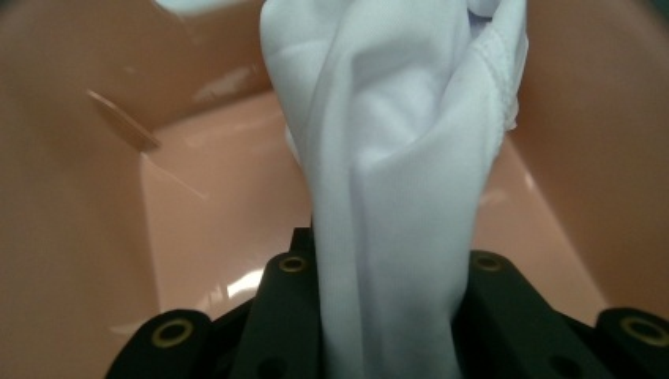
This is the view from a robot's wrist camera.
The vector from the basin at (213,213) to the white cloth at (395,196) has a length of 4.6 inches.
The vector from pixel (147,285) to pixel (382,281) has a length of 4.8 inches.
The vector from pixel (269,93) to pixel (232,302) has a length of 4.1 inches.
